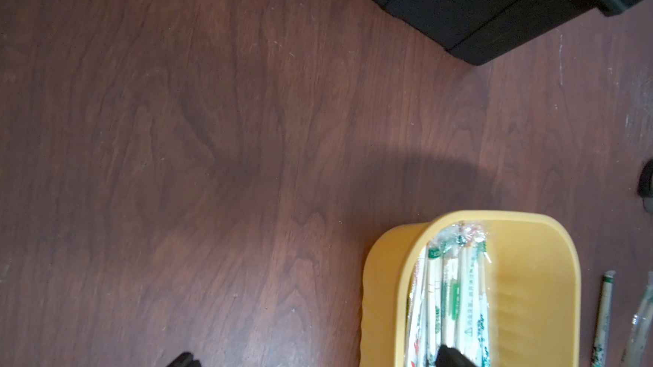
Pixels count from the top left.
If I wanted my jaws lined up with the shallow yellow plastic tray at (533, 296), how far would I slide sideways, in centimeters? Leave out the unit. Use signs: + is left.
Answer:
-17.6
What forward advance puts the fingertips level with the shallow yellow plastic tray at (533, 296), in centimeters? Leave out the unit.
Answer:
9.4
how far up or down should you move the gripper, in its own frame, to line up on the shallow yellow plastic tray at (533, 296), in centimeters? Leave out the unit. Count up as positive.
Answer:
-6.4
